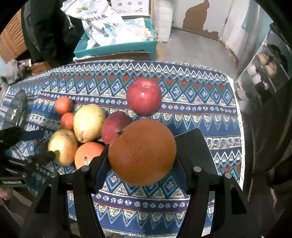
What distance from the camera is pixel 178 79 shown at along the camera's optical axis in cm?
25.6

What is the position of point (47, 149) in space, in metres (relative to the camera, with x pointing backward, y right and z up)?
(-0.201, -0.234, -0.078)

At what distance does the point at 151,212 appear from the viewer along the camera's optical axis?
15.0 cm

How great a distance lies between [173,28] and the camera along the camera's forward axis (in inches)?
42.83

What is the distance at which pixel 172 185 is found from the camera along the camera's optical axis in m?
0.181

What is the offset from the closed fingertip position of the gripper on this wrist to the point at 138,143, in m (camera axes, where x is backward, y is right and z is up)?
(0.051, -0.003, 0.019)

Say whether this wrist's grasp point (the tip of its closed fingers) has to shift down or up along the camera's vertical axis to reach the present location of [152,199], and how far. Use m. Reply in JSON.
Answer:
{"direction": "down", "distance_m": 0.111}

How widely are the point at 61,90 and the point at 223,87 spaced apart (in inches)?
17.77

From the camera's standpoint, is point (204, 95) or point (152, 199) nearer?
point (152, 199)

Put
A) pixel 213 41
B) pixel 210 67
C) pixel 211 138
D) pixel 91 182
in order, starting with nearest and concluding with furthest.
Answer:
pixel 91 182 → pixel 211 138 → pixel 210 67 → pixel 213 41

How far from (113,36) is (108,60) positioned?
0.723ft

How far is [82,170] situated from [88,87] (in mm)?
250

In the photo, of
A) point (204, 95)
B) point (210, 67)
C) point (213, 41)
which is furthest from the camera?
point (213, 41)

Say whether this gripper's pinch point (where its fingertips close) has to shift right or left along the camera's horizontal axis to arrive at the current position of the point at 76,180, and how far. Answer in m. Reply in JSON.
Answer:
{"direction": "left", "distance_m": 0.044}

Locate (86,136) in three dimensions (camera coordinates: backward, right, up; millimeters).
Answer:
(-179, -95, -31)

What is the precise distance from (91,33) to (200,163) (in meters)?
0.617

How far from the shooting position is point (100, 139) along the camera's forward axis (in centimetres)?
21.0

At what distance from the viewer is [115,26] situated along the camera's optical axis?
15.43 inches

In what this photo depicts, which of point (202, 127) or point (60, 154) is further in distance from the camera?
point (202, 127)

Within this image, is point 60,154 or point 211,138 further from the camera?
point 211,138

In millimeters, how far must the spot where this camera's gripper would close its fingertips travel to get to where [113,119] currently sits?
73

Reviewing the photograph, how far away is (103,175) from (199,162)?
0.601ft

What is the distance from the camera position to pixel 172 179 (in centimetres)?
18.6

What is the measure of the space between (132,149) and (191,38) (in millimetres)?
1459

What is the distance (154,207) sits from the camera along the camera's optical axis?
157mm

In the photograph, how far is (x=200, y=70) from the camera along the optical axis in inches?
9.86

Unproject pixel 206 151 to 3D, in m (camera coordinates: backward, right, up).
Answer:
(-0.193, 0.131, -0.067)
